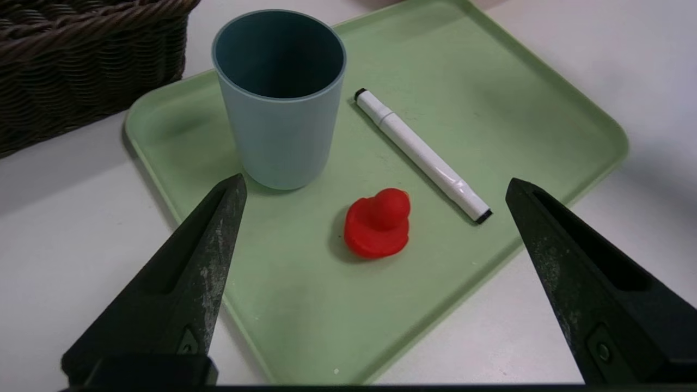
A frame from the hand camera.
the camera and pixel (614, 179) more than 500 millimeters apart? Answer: nope
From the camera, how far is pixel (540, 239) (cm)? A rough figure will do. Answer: approximately 10 centimeters
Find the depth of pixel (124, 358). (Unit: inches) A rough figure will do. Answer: approximately 2 inches
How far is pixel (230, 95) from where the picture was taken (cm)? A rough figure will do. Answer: approximately 18 centimeters
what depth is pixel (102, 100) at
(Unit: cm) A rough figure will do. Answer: approximately 26 centimeters
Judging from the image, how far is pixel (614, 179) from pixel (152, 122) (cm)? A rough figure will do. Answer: approximately 40 centimeters
